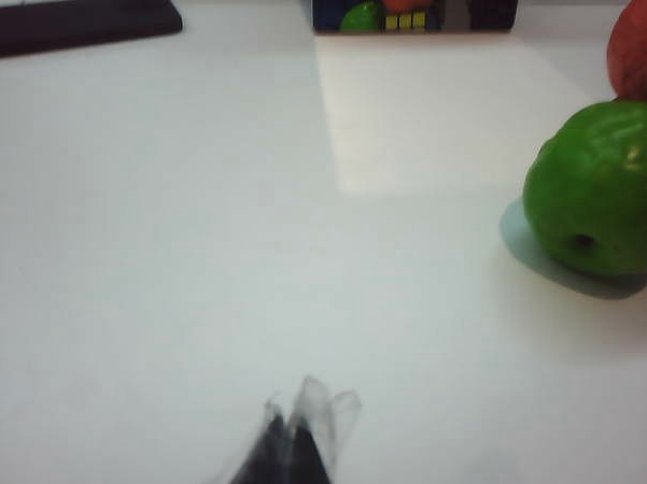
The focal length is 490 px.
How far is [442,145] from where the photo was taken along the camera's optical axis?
334 mm

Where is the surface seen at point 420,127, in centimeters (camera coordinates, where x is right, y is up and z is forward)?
(7.0, 8.2, 34.9)

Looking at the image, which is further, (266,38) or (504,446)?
(266,38)

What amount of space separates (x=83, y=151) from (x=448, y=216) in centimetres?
23.0

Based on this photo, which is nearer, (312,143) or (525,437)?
(525,437)

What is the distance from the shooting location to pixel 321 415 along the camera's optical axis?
0.197m

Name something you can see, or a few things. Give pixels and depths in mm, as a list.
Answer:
- apple (600, 187): 209 mm

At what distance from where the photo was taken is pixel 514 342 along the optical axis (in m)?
0.225

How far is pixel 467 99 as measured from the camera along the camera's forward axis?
1.245 feet

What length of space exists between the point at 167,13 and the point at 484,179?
0.324m

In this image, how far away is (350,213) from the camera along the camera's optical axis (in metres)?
0.282

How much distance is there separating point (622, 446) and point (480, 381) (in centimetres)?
5.8

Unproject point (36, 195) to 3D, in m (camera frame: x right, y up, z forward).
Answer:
(-0.163, 0.027, 0.284)

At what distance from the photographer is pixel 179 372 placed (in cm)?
20.9

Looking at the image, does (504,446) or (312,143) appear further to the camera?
(312,143)

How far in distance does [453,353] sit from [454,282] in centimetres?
4.2

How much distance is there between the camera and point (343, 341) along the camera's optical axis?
222 millimetres

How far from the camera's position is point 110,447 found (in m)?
0.187
